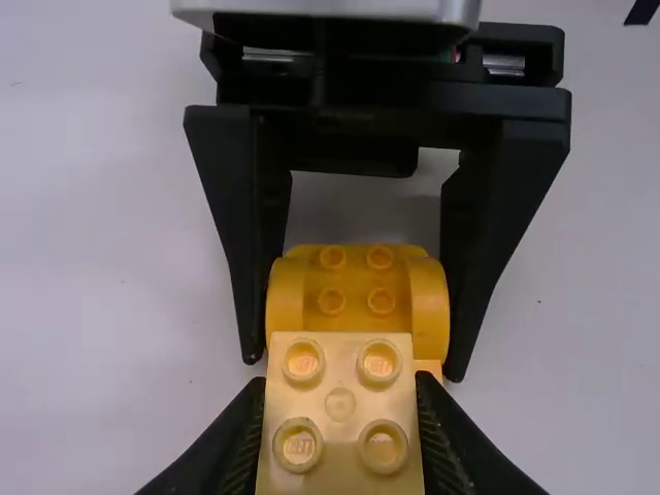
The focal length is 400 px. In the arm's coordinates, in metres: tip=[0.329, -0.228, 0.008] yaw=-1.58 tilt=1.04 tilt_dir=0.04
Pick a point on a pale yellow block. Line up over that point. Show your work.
Pale yellow block: pixel (340, 405)
Spot straight below the gripper: (340, 397)
Error right in the picture ≈ 0.001 m
Error up in the picture ≈ -0.004 m
Picture right, in the arm's axes = (cos(yaw), sin(yaw)) = (cos(-1.58), sin(-1.58)) = (-0.009, -1.000)
Picture up, in the arm's axes = (-sin(yaw), cos(yaw)) = (1.000, -0.009)
Move = error right × picture right + error up × picture up = 0.001 × (-0.009, -1.000) + (-0.004) × (1.000, -0.009) = (-0.004, -0.001) m
Target = tip + move = (0.329, -0.228) + (-0.004, -0.001) = (0.325, -0.229) m
Length of the move = √((-0.004)² + (-0.001)²) = 0.004 m
Lined up to begin with (within 0.02 m)? 0.004 < 0.02, so yes
